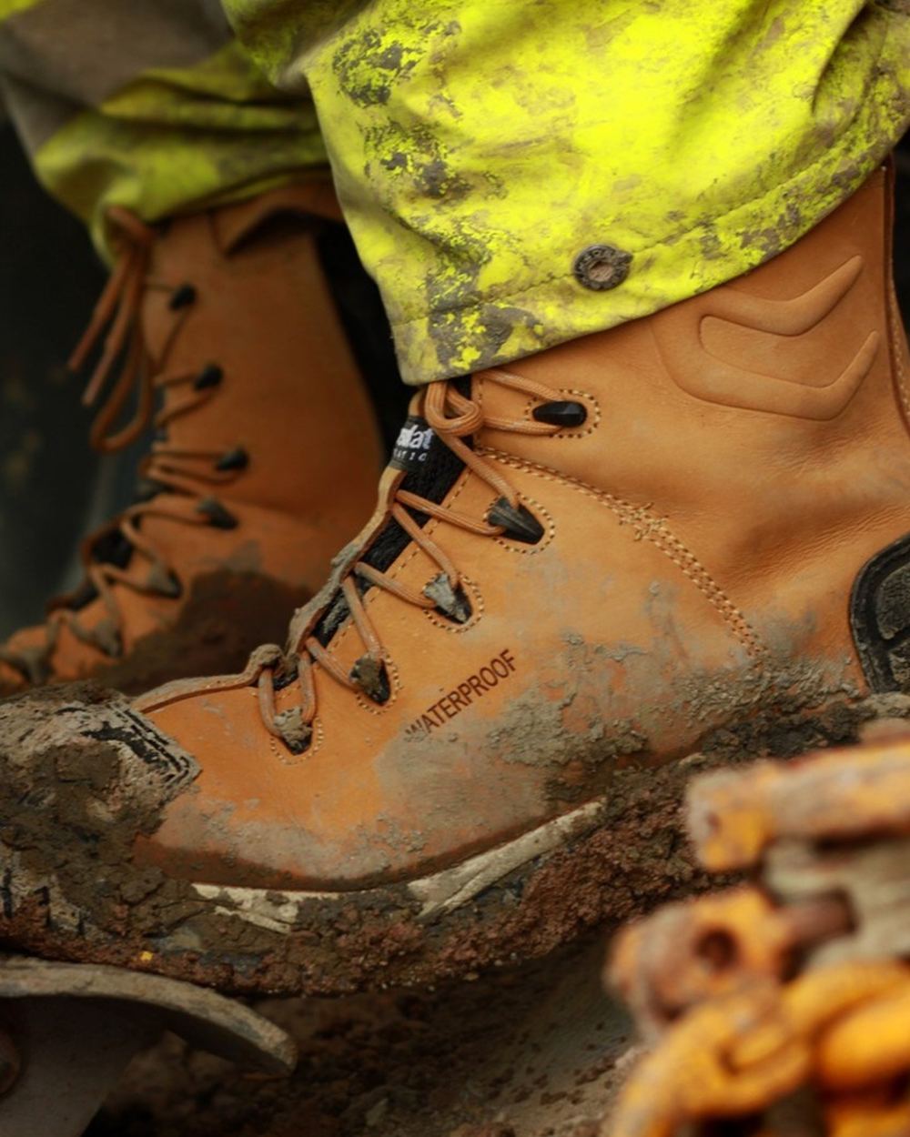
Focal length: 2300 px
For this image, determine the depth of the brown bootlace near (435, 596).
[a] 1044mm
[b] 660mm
[b] 660mm

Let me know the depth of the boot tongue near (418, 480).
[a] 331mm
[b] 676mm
[b] 676mm

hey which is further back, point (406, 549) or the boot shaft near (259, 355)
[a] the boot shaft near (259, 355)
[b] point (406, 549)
[a] the boot shaft near (259, 355)

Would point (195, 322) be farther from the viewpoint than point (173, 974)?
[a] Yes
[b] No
[a] Yes

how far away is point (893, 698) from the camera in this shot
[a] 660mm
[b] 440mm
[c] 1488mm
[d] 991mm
[a] 660mm

